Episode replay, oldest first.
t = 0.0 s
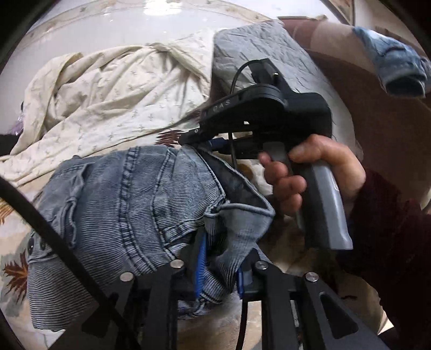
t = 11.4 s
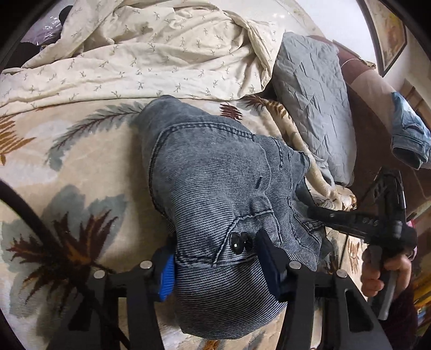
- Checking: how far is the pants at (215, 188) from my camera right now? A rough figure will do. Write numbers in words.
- One hundred twelve millimetres
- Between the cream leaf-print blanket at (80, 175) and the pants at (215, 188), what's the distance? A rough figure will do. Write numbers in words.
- One hundred thirty-seven millimetres
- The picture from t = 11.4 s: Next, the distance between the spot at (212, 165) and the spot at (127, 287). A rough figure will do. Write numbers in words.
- Ninety-four millimetres
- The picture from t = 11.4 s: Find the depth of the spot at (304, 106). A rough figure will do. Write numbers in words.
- Three hundred ninety-six millimetres
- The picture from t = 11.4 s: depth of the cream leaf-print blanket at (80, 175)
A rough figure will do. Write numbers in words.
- One hundred twenty-three millimetres
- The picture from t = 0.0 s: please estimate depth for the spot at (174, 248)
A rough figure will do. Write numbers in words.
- One hundred ten millimetres
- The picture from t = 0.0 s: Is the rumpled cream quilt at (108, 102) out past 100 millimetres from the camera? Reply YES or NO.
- YES
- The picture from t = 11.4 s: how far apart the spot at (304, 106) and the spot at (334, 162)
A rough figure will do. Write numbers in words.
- One hundred ninety-one millimetres
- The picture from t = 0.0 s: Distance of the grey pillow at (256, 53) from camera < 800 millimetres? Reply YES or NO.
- YES
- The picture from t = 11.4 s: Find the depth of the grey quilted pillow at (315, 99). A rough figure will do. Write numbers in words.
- Three hundred ninety-four millimetres
